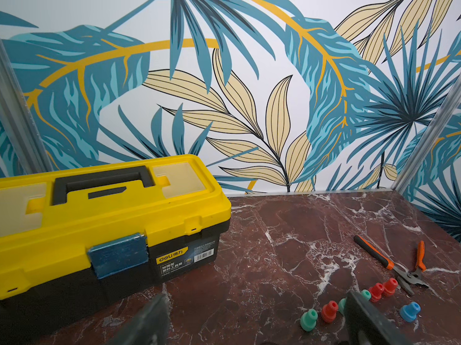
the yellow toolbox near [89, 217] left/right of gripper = Left.
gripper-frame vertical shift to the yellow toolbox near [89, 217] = Down: 73 millimeters.
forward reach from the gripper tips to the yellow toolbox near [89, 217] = 163 millimeters.
